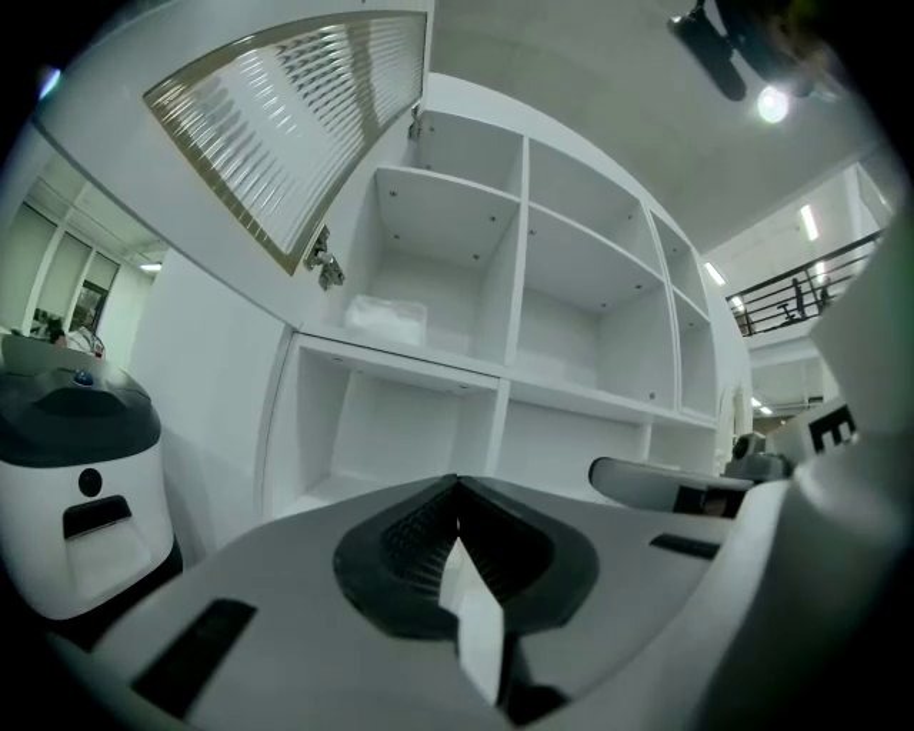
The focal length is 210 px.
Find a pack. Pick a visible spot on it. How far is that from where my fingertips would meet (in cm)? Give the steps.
Where the fingertips would meet: pixel (471, 466), depth ≈ 11.0 cm
Pack: pixel (386, 317), depth ≈ 26.5 cm
Forward = object depth - fingertip depth = 26.5 - 11.0 = 15.5 cm
Right of the fingertips ≈ -9.8 cm
Down from the fingertips ≈ -11.7 cm
Total distance = sqrt(forward^2 + right^2 + down^2) = sqrt(15.5^2 + (-9.8)^2 + (-11.7)^2) = 21.8 cm
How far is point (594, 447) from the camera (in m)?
0.553
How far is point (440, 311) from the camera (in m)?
0.531
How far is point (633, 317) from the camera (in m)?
0.480
